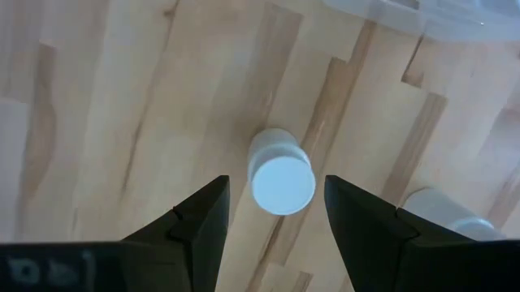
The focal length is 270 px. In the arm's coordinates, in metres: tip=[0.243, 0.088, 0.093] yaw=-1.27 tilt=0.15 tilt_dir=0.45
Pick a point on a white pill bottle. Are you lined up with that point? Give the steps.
White pill bottle: at (281, 180)
Going straight down, the gripper lands at: (279, 166)
Gap right in the image ≈ 0.002 m
Gap up in the image ≈ -0.008 m
Image right, in the arm's axes = (cos(yaw), sin(yaw)) = (cos(-1.27), sin(-1.27)) = (0.296, -0.955)
Image up, in the arm's axes = (-sin(yaw), cos(yaw)) = (0.955, 0.296)
Move = gap right · image right + gap up · image up = 0.002 · (0.296, -0.955) + (-0.008) · (0.955, 0.296) = (-0.007, -0.004) m
Target = tip + move = (0.243, 0.088) + (-0.007, -0.004) = (0.236, 0.084) m
Distance to move = √((-0.007)² + (-0.004)²) = 0.008 m
Lined up (within 0.02 m)? 0.008 < 0.02, so yes
